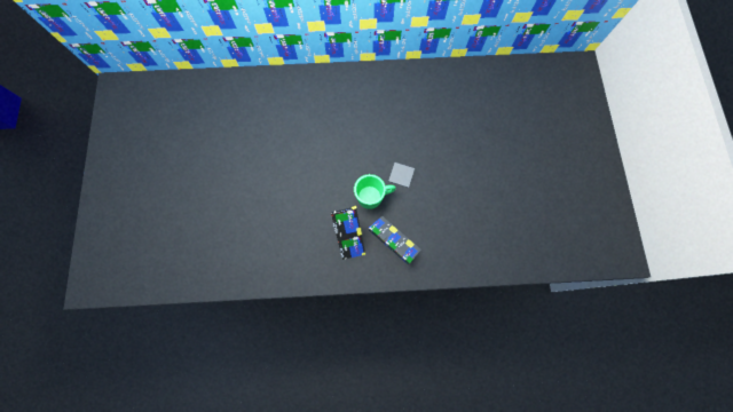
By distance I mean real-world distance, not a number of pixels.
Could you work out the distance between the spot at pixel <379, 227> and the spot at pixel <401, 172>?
about 189 mm
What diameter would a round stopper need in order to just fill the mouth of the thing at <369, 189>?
about 78 mm
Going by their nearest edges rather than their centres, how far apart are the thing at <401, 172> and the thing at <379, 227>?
about 109 mm
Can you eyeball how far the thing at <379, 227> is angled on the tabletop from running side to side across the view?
about 42°
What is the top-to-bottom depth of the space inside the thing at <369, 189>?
about 76 mm
